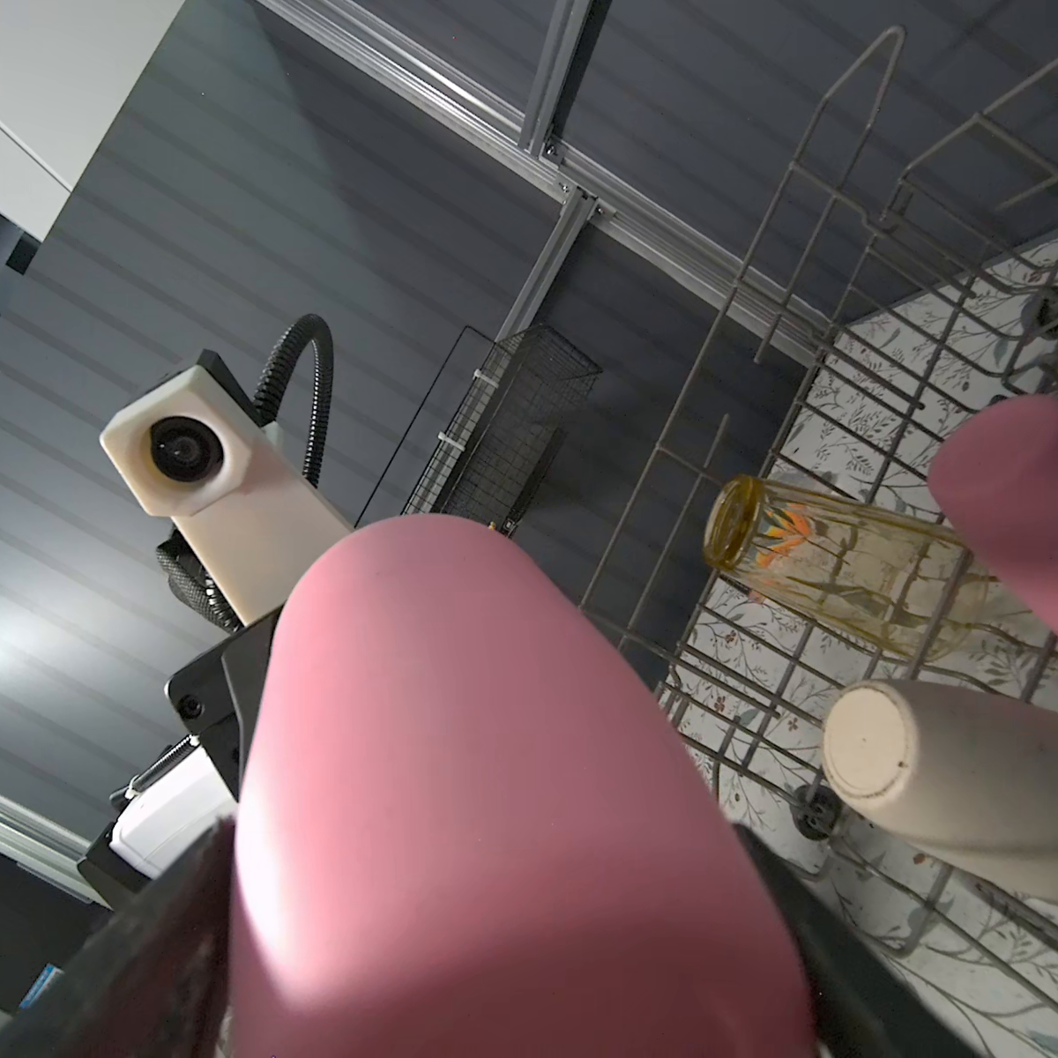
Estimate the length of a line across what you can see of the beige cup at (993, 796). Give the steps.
Real size ≈ 7.0 cm
Edges: (970, 872), (1023, 702)
Apparent size = √((1023 − 970)² + (872 − 702)²) = 178 px
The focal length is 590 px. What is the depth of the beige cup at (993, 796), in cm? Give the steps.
Distance = focal length × real size / apparent size = 590 × 7.0 / 178 = 23.2 cm
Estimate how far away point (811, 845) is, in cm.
43.1
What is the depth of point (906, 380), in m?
0.59
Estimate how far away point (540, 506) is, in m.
0.80
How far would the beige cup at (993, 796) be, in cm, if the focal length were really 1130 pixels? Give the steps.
Distance = focal length × real size / apparent size = 1130 × 7.0 / 178 = 44.4 cm
